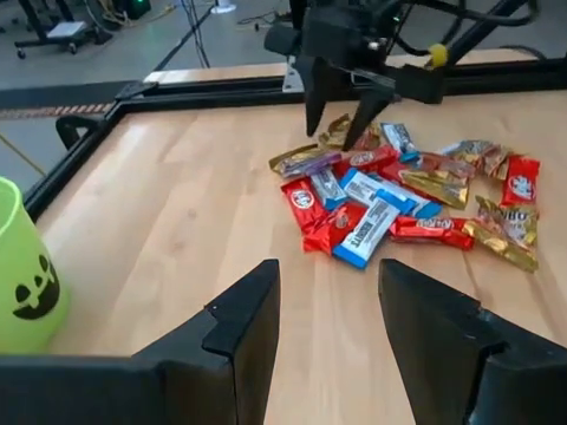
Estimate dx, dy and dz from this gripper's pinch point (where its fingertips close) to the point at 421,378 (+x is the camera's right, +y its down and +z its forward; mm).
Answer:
(16, 15, -30)

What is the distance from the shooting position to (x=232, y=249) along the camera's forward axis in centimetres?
40.1

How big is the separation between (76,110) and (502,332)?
3216mm

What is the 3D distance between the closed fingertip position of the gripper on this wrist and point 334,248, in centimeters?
26.2

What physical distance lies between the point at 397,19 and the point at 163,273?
33.3 cm

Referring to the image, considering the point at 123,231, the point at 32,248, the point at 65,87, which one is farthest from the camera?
the point at 65,87

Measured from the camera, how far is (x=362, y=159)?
18.59 inches

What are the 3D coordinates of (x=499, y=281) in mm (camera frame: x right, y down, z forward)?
(190, 61, 330)

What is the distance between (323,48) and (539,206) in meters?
0.277

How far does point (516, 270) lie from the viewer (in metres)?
0.335

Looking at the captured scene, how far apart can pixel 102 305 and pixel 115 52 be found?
397.0 centimetres

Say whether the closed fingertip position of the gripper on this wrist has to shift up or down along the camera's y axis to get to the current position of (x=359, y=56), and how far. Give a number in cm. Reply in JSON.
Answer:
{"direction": "up", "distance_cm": 15.9}

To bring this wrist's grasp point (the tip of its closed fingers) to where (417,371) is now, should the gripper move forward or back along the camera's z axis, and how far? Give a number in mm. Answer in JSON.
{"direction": "back", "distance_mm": 28}

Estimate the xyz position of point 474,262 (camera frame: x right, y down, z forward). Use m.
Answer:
(0.177, 0.046, 0.348)

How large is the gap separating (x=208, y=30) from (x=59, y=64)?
143.1 centimetres

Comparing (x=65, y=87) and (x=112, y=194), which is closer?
(x=112, y=194)

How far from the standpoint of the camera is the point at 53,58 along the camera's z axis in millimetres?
3748

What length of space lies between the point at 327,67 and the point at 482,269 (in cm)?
24.9

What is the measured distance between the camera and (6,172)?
7.391 ft

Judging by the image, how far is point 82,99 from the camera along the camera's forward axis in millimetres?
2925

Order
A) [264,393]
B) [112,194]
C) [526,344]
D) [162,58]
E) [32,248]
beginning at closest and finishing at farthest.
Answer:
[526,344] < [264,393] < [32,248] < [112,194] < [162,58]

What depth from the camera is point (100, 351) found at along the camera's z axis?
32.9 centimetres

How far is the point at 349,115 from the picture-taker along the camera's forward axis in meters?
0.582

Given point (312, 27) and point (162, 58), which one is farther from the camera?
point (162, 58)

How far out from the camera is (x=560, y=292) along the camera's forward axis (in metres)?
0.313

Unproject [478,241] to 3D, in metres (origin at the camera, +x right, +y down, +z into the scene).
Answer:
(0.190, 0.028, 0.365)

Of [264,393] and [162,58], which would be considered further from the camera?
[162,58]
